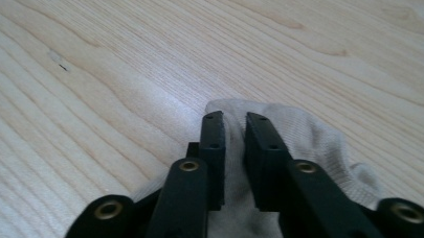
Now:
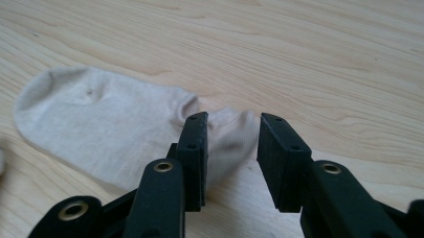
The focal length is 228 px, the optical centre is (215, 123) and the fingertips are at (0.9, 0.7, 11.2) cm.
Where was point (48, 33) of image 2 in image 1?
[84, 65]
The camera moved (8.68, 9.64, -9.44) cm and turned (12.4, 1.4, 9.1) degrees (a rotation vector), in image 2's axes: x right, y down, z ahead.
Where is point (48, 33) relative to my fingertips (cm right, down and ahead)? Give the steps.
In image 1: (84, 65)
Lens distortion: small
Corrected for the turn = (84, 65) rotated by (-12.4, -1.4, -9.1) degrees = (76, 136)
Disparity in y = 136 - 33 = 103 px
Pixels from centre = 136 - 123 = 13 px
Depth = (focal length · move down - pixels from centre · move ahead) / disparity = (228 · 9.64 - 13 · (-9.44)) / 103 = (2197.92 - (-122.72)) / 103 = 2320.64 / 103 = 22.5 cm
Right of the camera ≈ -16.6 cm
Down from the camera ≈ -9.0 cm
From the fingertips = (right, down, depth) - fingertips = (-16.6, -9.0, 22.5) - (0.9, 0.7, 11.2) = (-17.5, -9.7, 11.3) cm
Would closing now pinch that exact spot? no
